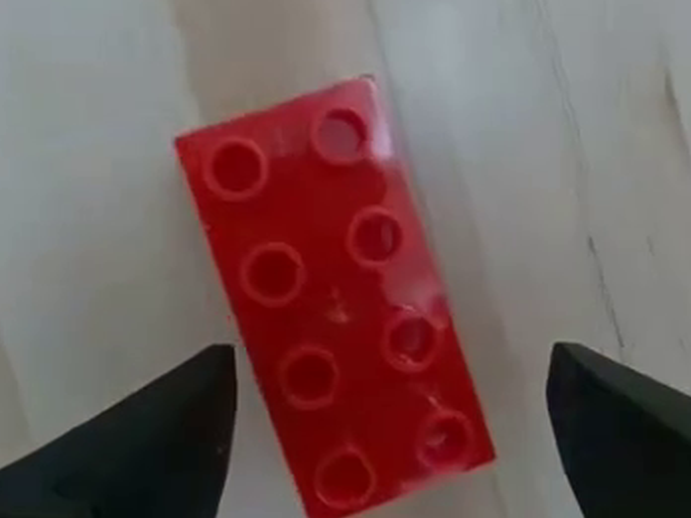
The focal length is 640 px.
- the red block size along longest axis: 0.056 metres.
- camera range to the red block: 0.088 metres.
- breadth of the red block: 0.028 metres.
